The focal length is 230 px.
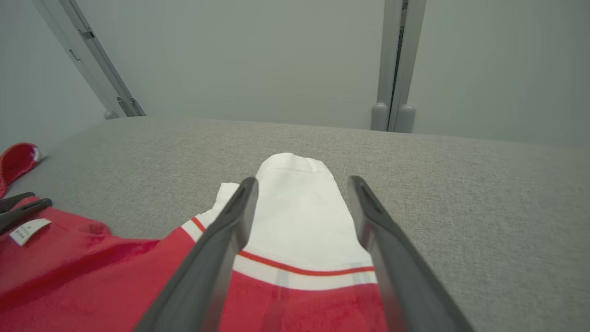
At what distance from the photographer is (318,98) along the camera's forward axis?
25.51 inches

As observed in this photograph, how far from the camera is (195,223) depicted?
189 millimetres

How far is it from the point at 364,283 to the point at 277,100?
626 millimetres

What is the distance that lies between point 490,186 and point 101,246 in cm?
32.7

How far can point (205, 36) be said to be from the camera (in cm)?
63.9

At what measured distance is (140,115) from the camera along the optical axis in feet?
3.129

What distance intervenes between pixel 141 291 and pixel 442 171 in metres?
0.272

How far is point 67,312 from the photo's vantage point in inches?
6.02

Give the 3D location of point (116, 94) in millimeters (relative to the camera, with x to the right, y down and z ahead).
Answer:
(-686, -269, 861)

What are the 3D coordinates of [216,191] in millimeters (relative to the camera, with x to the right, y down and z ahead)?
(-81, 27, 236)

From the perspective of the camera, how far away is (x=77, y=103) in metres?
0.726

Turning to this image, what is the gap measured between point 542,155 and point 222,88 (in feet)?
2.450

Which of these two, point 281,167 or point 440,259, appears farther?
point 281,167

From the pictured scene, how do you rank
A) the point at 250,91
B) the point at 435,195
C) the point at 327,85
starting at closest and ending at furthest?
the point at 435,195 < the point at 327,85 < the point at 250,91

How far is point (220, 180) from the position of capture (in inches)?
9.77

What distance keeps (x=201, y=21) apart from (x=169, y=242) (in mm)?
650

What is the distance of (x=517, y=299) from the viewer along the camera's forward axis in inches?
5.10

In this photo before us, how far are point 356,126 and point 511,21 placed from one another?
14.77 inches

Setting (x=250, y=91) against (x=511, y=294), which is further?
(x=250, y=91)

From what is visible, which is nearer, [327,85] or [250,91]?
[327,85]

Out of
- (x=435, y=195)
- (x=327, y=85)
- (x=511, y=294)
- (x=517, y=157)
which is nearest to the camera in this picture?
(x=511, y=294)

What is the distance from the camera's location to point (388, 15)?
0.471 m

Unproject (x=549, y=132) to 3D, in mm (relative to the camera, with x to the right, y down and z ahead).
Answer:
(577, -73, 493)
